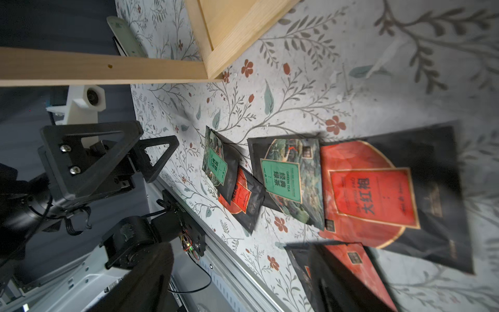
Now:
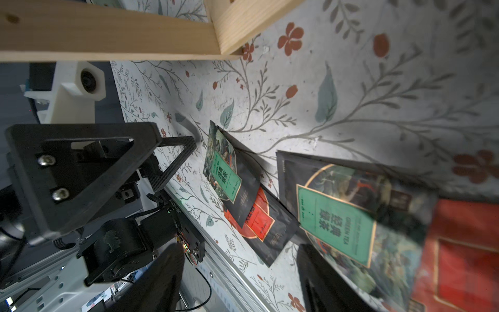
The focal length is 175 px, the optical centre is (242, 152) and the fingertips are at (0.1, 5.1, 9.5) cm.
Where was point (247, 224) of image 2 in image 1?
[234, 201]
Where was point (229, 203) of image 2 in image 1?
[220, 187]
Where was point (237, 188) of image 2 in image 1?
[225, 172]
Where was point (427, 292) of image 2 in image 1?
[333, 210]
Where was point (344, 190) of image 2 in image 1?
[283, 154]
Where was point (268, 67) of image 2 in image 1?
[238, 85]
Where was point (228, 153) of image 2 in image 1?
[218, 146]
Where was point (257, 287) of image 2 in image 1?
[247, 261]
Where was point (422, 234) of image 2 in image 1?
[319, 169]
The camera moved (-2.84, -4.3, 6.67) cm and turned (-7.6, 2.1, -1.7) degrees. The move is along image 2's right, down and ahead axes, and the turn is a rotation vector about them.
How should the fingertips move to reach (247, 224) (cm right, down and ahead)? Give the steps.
Match in image 1: (234, 201)
Lens distortion: small
With the camera's turn undone = (234, 201) rotated by (7.6, -2.1, 1.7) degrees = (227, 176)
Disparity in y = 176 - 224 = -48 px
Pixels from centre = 176 - 152 = 24 px
Depth = (focal length * move down - pixels from centre * move ahead) / disparity = (175 * (-4.3) - 24 * 6.67) / (-48) = (-752.5 - 160.08) / (-48) = -912.58 / (-48) = 19.0 cm
Right of the camera: about 0.6 cm
Down from the camera: about 7.2 cm
Offset = (right, down, depth) - fingertips = (0.6, 7.2, 19.0) - (0.1, 5.1, 9.5) = (0.5, 2.1, 9.5) cm
Would the fingertips close on that exact spot? no
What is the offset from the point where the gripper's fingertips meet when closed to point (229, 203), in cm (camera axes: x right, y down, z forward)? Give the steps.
Match in image 1: (220, 187)
Lens distortion: small
With the camera's turn undone = (220, 187) rotated by (7.6, -2.1, 1.7) degrees = (213, 163)
Disparity in y = 163 - 203 = -40 px
Pixels from centre = 163 - 152 = 11 px
Depth = (focal length * move down - pixels from centre * move ahead) / disparity = (175 * (-4.3) - 11 * 6.67) / (-40) = (-752.5 - 73.37) / (-40) = -825.87 / (-40) = 20.6 cm
Right of the camera: about -1.5 cm
Down from the camera: about 5.6 cm
Offset = (right, down, depth) - fingertips = (-1.5, 5.6, 20.6) - (0.1, 5.1, 9.5) = (-1.6, 0.5, 11.1) cm
Would the fingertips close on that exact spot? no
